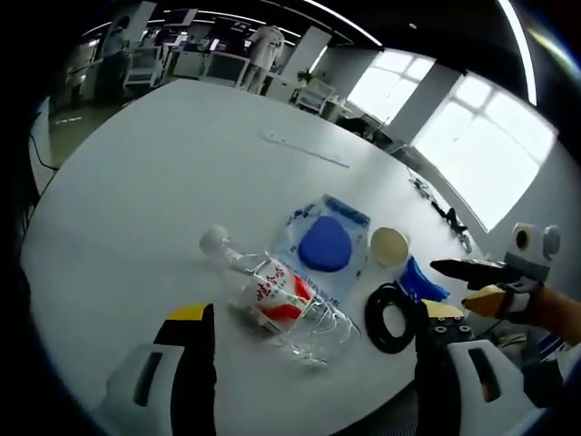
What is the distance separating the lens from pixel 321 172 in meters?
0.468

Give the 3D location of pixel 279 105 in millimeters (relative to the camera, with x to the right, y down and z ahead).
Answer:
(-150, -575, 803)

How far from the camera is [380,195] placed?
570mm

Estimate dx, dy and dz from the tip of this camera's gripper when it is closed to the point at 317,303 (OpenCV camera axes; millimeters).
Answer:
(9, 21, 37)

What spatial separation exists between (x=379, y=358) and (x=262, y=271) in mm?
192

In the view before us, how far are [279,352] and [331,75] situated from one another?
18.922 feet

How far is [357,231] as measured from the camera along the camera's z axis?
333 mm

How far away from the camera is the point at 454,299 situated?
393 millimetres

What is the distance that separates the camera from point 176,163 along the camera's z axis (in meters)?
0.248

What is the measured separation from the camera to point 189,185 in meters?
0.236

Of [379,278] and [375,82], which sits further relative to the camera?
[375,82]

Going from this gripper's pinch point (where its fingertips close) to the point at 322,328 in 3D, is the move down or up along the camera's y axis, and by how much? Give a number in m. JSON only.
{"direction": "down", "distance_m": 0.039}

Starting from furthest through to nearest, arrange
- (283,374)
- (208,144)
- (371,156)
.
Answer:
(371,156)
(208,144)
(283,374)

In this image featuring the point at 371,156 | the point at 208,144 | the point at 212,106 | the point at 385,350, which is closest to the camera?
the point at 385,350

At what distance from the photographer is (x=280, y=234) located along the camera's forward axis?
0.258 meters

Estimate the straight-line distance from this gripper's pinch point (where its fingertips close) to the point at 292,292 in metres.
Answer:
0.030

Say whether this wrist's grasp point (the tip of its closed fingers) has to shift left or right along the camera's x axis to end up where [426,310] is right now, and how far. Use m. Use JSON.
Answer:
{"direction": "right", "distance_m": 0.065}

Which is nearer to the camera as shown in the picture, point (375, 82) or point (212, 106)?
point (212, 106)

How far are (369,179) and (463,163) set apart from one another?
2.213 metres

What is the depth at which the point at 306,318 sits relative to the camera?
14.9 centimetres

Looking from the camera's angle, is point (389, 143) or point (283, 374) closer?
point (283, 374)

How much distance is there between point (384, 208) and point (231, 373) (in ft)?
1.683

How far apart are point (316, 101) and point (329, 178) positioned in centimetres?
304.4

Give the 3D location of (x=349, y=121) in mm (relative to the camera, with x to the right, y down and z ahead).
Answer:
(568, -1486, 2466)

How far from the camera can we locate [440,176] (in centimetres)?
205.0

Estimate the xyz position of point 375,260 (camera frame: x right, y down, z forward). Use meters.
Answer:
(0.118, 0.065, 0.328)

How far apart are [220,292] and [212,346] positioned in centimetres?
10.6
